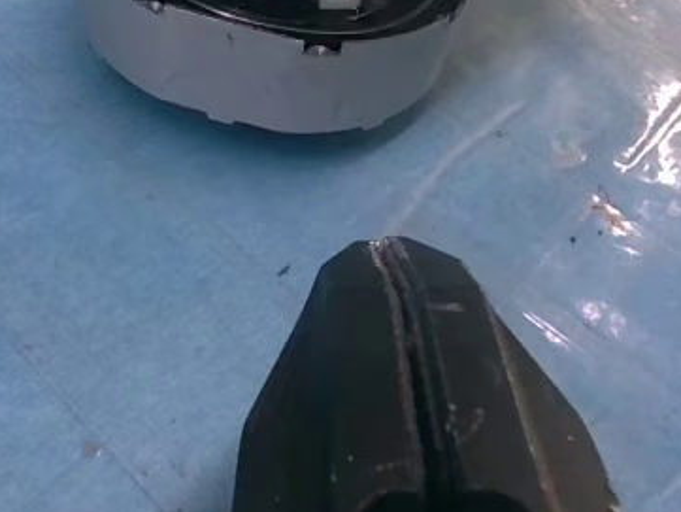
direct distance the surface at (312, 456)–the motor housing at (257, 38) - 0.095m.
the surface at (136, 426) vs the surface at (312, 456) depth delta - 0.056m.
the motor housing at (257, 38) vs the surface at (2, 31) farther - The surface at (2, 31).
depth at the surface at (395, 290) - 0.082m.
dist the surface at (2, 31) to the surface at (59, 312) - 0.084m.
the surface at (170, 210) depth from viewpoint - 0.149m.
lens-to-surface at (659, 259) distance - 0.179m.
